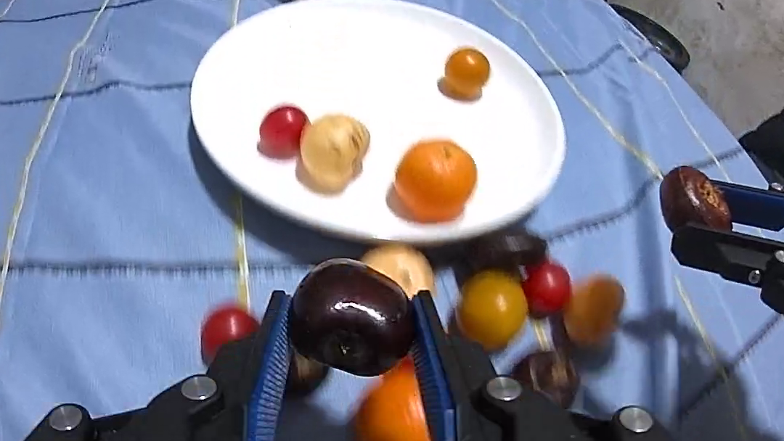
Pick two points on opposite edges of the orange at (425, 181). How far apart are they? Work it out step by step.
Physical span ≈ 4.5 cm
Edge pixels: (394, 181), (476, 181)
Apparent span = 476 - 394 = 82 px
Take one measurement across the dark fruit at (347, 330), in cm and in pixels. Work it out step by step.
Physical span ≈ 2.8 cm
Edge pixels: (334, 367), (371, 268)
Apparent span = √((371 - 334)² + (367 - 268)²) = 106 px
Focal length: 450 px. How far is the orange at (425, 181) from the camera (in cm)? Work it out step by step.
Depth = focal length × physical span / apparent span = 450 × 4.5 / 82 = 24.7 cm
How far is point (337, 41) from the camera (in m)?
0.368
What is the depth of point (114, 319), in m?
0.208
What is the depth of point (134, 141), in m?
0.286
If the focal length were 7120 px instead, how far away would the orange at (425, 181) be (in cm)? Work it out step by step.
Depth = focal length × physical span / apparent span = 7120 × 4.5 / 82 = 390.7 cm
